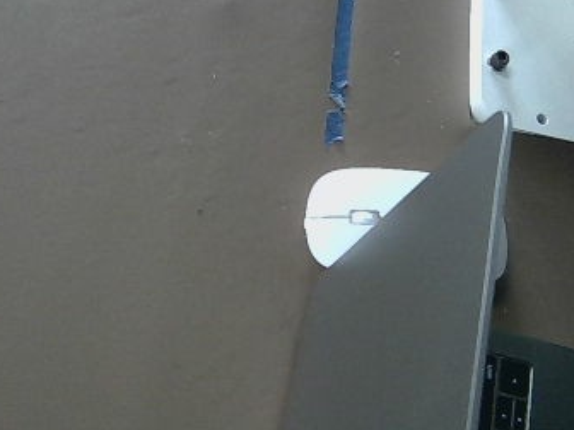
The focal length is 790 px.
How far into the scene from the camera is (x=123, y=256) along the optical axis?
0.382 metres

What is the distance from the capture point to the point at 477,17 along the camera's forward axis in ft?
1.547

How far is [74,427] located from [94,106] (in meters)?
0.155

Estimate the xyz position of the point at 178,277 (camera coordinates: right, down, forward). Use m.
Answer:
(-0.052, 0.030, 0.386)

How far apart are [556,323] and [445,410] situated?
0.861ft

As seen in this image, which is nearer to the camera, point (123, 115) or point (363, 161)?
point (123, 115)

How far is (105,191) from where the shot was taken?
15.32 inches

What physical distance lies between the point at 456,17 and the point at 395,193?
0.140m

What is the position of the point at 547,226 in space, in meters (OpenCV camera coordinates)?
(0.148, 0.006, 0.449)

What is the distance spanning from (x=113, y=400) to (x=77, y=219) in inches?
3.40

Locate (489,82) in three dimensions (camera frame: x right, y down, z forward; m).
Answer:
(0.117, -0.076, 0.454)

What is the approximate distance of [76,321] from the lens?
368 millimetres

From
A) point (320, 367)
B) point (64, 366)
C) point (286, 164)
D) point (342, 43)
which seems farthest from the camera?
point (342, 43)

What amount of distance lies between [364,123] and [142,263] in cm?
14.5

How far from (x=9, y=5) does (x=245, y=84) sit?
12.6 cm

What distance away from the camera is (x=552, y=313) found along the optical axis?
43.3 centimetres

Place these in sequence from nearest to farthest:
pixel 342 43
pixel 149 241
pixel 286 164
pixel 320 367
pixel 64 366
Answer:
1. pixel 320 367
2. pixel 64 366
3. pixel 149 241
4. pixel 286 164
5. pixel 342 43

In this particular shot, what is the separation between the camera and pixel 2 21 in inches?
15.81

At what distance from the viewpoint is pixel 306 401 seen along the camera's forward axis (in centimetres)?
34.5

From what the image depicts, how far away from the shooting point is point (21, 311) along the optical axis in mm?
363

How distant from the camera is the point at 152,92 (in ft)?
1.349

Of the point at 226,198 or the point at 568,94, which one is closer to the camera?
the point at 226,198

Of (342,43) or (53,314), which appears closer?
(53,314)
